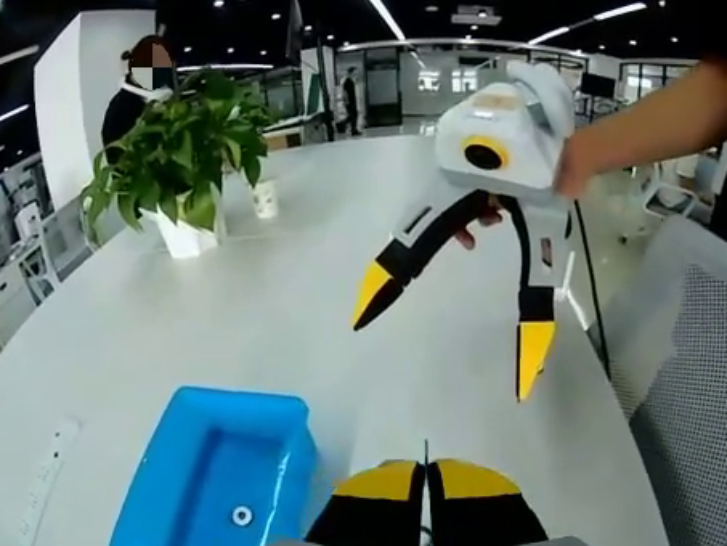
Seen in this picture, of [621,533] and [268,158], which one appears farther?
[268,158]

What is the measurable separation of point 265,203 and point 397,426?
1.901 feet

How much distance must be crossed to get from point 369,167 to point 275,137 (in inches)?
86.55

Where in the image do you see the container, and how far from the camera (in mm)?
[211,490], 206 mm

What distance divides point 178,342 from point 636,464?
49.2cm

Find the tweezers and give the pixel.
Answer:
[426,460]

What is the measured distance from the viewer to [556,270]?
7.27 inches

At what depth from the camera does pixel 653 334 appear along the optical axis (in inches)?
8.70

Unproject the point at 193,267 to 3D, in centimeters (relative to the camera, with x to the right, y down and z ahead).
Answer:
(-31.2, -1.7, 56.5)

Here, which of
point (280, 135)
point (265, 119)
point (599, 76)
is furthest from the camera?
point (599, 76)

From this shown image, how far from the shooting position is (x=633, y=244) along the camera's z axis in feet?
6.36

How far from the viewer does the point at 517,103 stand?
0.517 ft

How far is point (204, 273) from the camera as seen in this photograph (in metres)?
0.53

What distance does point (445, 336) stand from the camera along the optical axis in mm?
328

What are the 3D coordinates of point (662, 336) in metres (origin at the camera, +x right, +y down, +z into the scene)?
(0.262, 0.051, 0.211)

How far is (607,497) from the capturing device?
149mm

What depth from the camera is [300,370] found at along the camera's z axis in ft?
1.03

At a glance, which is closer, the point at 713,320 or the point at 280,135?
the point at 713,320

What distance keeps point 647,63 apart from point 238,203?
694.5cm
